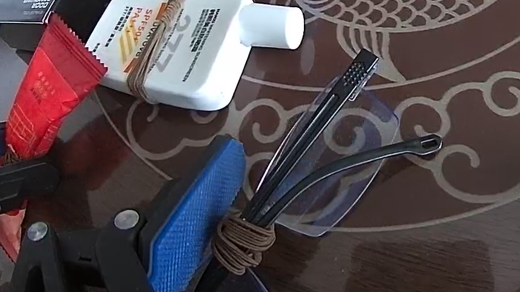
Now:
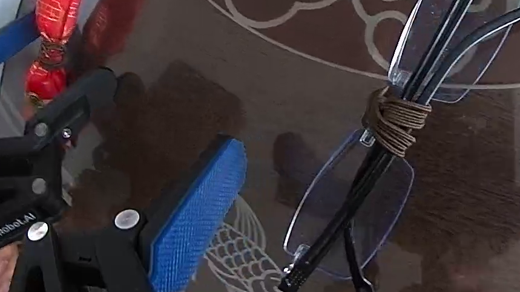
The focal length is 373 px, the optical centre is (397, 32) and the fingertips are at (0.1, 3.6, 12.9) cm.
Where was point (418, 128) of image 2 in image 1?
[261, 253]
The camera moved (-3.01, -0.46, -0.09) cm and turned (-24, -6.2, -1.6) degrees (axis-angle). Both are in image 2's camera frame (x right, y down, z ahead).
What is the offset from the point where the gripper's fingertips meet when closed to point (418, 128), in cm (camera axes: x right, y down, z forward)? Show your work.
Match in image 1: (261, 253)
Lens distortion: too large to triangulate
Depth: about 10.8 cm
Right of the camera = (x - centre x) * depth / focal length = (418 - 397) * 10.8 / 373 = 0.6 cm
Down from the camera = (y - centre y) * depth / focal length = (128 - 32) * 10.8 / 373 = 2.8 cm
Offset = (right, down, depth) - fingertips = (0.6, 2.8, 10.8) - (0.1, 3.6, 12.9) = (0.5, -0.8, -2.1) cm
Between the fingers? maybe
